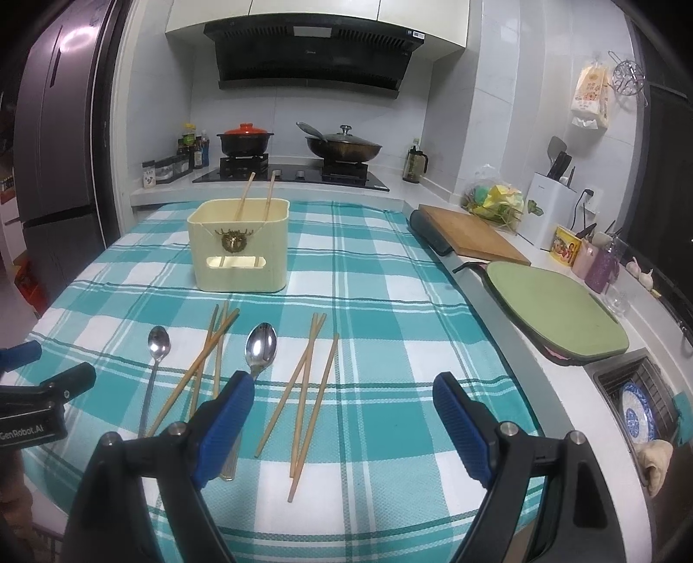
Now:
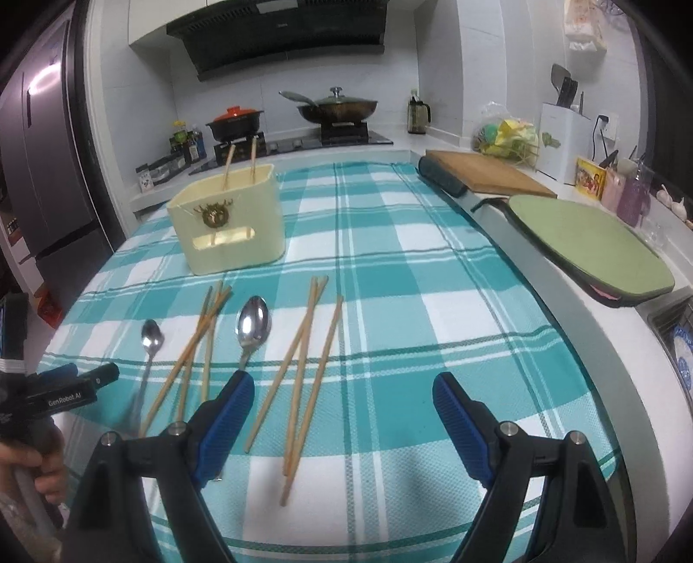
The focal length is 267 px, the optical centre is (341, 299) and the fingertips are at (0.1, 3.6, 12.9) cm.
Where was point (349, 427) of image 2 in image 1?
[343, 441]
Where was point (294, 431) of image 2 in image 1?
[298, 441]
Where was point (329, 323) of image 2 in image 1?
[327, 355]
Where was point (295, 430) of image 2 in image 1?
[299, 441]
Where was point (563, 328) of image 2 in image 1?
[518, 378]
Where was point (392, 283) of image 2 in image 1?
[380, 327]
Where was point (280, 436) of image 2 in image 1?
[287, 445]
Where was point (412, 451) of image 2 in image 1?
[394, 463]
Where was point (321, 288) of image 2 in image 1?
[320, 323]
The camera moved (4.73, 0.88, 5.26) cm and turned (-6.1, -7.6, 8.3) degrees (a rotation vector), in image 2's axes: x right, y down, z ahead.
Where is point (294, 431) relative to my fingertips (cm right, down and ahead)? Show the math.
Same point in image 1: (298, 441)
Lens distortion: large, but it has little effect on this depth
Corrected for the turn = (298, 441) rotated by (6.1, 7.6, -8.3) degrees = (353, 407)
Shift in x = 353 - 294 = 59 px
Pixels from centre = 353 - 341 = 12 px
Depth = (focal length * move right - pixels from centre * move ahead) / shift = (267 * 4.73 - 12 * 5.26) / 59 = (1262.91 - 63.12) / 59 = 1199.79 / 59 = 20.3 cm
Right of the camera ~ -4.0 cm
Down from the camera ~ 11.1 cm
From the fingertips = (right, down, depth) - fingertips = (-4.0, 11.1, 20.3) - (0.1, 3.6, 12.9) = (-4.1, 7.5, 7.4) cm
Between the fingers? no
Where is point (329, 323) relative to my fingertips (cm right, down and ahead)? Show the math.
Same point in image 1: (327, 355)
Lens distortion: small
Corrected for the turn = (327, 355) rotated by (6.1, 7.6, -8.3) degrees = (368, 325)
Shift in x = 368 - 329 = 39 px
Pixels from centre = 368 - 341 = 27 px
Depth = (focal length * move right - pixels from centre * move ahead) / shift = (267 * 4.73 - 27 * 5.26) / 39 = (1262.91 - 142.02) / 39 = 1120.89 / 39 = 28.7 cm
Right of the camera = (x - centre x) * depth / focal length = (329 - 341) * 28.7 / 267 = -1.3 cm
Down from the camera = (y - centre y) * depth / focal length = (323 - 299) * 28.7 / 267 = 2.6 cm
From the fingertips = (right, down, depth) - fingertips = (-1.3, 2.6, 28.7) - (0.1, 3.6, 12.9) = (-1.4, -1.0, 15.8) cm
Between the fingers? no
